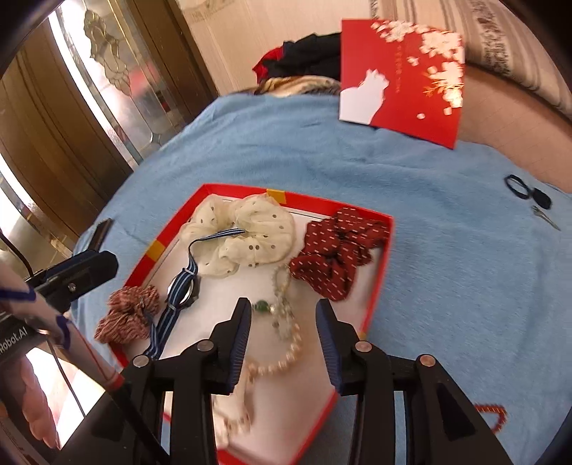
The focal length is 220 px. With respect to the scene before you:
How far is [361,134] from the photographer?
1.110 ft

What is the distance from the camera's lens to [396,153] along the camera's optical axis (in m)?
0.28

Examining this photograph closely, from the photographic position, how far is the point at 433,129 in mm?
273

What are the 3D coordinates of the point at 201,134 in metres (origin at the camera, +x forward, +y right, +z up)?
(0.503, -0.218, 0.300)

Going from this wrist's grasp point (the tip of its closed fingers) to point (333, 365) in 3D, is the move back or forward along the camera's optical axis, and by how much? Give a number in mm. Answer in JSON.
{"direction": "back", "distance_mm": 52}

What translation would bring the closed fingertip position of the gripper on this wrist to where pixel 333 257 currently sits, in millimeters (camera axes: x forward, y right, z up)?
(54, 42, 28)

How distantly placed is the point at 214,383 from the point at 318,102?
1.745 ft

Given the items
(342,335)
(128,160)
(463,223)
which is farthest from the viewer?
(128,160)

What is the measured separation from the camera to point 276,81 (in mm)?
512

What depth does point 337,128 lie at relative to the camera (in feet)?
1.18

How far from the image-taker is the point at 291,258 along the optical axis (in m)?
0.20

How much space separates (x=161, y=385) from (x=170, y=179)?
0.43 metres

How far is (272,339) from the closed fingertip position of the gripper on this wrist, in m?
0.06

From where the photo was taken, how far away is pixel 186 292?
21.3cm

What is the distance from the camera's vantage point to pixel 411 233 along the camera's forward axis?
20.7cm

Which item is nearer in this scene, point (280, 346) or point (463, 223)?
point (280, 346)

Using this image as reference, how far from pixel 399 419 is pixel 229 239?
8.98 inches

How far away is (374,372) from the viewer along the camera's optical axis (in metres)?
0.06

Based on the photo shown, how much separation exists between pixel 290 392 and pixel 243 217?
0.567 ft

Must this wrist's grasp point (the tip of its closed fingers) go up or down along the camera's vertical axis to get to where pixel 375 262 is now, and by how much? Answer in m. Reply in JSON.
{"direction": "up", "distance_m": 0.022}

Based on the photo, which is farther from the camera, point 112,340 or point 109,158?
point 109,158

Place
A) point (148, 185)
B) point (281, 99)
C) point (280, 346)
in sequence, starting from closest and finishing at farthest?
1. point (280, 346)
2. point (148, 185)
3. point (281, 99)

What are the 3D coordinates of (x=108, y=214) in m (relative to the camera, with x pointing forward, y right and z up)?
(0.422, -0.438, 0.083)

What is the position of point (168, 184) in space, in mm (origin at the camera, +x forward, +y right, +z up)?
(391, -232, 128)

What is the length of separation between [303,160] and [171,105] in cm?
89.5

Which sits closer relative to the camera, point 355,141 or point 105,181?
point 355,141

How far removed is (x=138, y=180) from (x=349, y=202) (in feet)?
1.71
